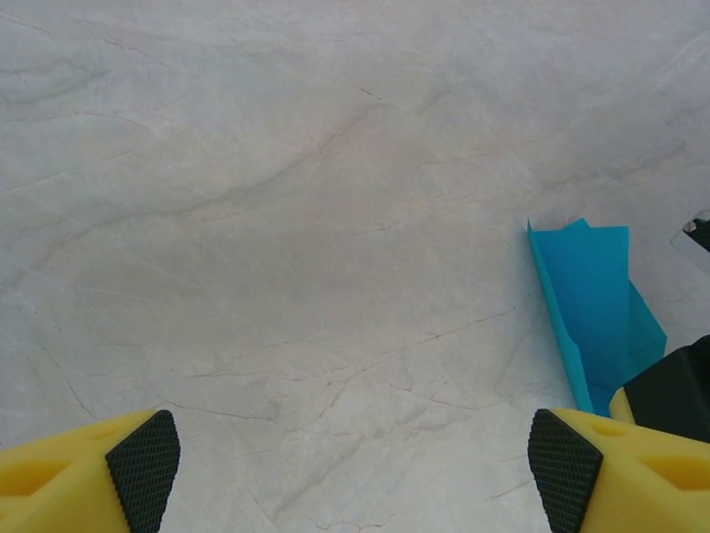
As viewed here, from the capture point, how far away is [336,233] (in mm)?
294

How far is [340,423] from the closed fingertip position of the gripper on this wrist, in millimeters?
171

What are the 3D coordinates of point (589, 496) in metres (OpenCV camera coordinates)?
(0.040, 0.038, 0.072)

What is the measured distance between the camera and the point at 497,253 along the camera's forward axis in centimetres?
30.8

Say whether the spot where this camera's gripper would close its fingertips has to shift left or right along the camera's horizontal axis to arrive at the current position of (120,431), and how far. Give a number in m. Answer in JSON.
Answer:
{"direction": "left", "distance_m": 0.042}

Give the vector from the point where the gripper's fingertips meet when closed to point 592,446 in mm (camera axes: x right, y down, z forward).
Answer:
(39, -6, -22)

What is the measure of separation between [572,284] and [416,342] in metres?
0.12

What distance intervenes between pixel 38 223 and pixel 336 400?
0.21m

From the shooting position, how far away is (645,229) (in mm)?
337

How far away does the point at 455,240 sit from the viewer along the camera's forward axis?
1.006 feet

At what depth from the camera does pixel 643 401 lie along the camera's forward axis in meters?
0.21

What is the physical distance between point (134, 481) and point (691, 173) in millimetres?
452

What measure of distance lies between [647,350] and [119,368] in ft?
1.11

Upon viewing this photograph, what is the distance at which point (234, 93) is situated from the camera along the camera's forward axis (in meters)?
0.32

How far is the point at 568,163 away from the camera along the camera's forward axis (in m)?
0.35

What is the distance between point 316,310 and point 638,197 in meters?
0.28

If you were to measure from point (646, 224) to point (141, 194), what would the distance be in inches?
14.68

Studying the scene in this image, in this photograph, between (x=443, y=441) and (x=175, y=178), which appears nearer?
(x=443, y=441)

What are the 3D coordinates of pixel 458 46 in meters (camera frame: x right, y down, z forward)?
(0.094, -0.189, 0.368)

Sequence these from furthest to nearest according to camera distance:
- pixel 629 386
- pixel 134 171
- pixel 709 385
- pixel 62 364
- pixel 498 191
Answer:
pixel 498 191 > pixel 134 171 > pixel 62 364 > pixel 629 386 > pixel 709 385

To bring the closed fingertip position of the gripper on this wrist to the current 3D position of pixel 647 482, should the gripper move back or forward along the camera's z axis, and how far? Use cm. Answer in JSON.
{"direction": "back", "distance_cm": 3.3}

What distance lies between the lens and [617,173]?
0.35m

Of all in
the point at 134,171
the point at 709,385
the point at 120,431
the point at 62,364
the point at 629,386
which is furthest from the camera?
the point at 134,171

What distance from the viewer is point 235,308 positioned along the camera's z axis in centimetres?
26.7

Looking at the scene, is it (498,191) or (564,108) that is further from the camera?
(564,108)

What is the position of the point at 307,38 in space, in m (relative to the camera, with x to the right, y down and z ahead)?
(-0.033, -0.183, 0.345)

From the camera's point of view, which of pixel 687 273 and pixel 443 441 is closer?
pixel 443 441
